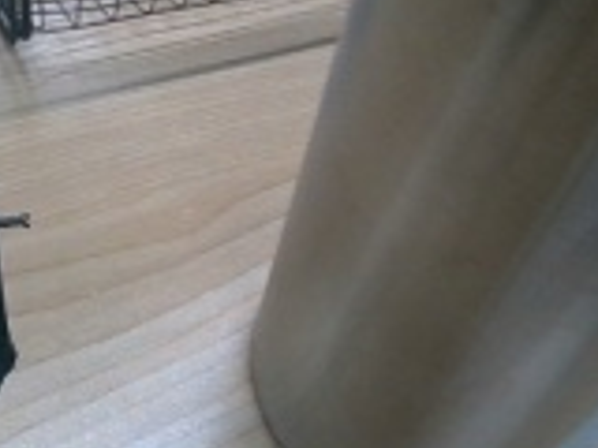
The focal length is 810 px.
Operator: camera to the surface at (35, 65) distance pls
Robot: ~261 millimetres
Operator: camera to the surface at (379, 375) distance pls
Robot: ~153 millimetres
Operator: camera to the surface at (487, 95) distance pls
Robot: ~110 millimetres
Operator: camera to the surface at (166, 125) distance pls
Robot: ~255 millimetres
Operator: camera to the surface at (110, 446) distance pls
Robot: ~184 millimetres
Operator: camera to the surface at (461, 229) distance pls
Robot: ~124 millimetres
